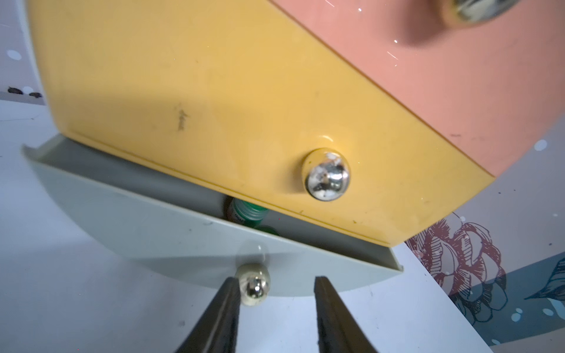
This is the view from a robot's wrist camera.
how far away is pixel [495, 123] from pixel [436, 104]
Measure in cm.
3.2 centimeters
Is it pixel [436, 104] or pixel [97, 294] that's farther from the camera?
Pixel [97, 294]
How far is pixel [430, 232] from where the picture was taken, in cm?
42.5 centimeters
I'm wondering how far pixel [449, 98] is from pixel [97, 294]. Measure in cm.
20.9 centimeters
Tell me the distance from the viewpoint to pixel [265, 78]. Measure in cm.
6.2 centimeters
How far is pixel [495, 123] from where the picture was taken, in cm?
8.0 centimeters
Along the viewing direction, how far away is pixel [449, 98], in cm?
7.1 centimeters
